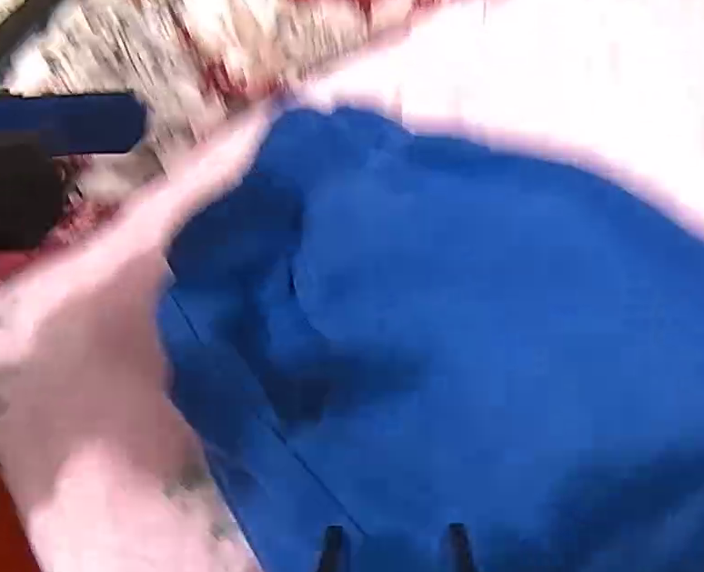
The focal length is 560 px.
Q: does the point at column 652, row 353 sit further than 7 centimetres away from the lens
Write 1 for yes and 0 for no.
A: 1
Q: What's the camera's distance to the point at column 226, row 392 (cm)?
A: 20.9 centimetres from the camera.
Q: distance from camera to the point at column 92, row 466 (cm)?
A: Approximately 25.8 centimetres.
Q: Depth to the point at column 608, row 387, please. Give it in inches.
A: The point at column 608, row 387 sits about 6.8 inches away.
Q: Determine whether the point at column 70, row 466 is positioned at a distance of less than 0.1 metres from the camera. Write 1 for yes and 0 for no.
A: 0
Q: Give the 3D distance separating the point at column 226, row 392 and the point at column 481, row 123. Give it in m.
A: ~0.211 metres
